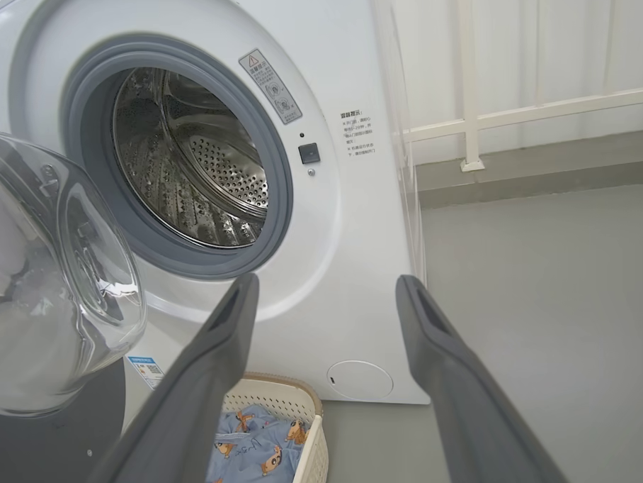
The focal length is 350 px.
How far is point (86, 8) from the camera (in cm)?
35.6
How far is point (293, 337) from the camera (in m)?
0.528
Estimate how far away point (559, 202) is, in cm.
98.0
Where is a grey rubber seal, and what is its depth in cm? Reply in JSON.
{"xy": [161, 247], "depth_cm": 53.8}
